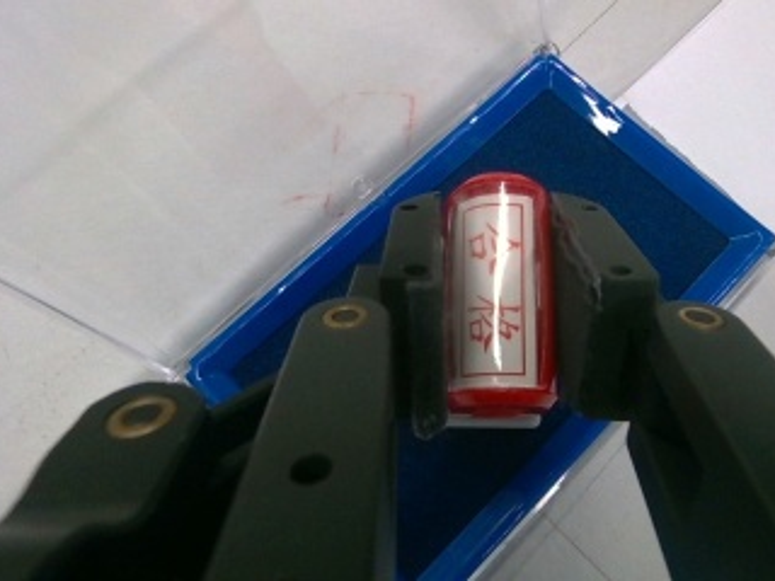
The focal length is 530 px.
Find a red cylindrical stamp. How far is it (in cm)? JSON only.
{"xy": [497, 204], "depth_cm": 10.7}
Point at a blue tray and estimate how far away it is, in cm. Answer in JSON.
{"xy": [548, 131], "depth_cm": 14.6}
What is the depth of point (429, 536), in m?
0.12
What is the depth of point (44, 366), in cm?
14.6
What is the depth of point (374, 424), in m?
0.06
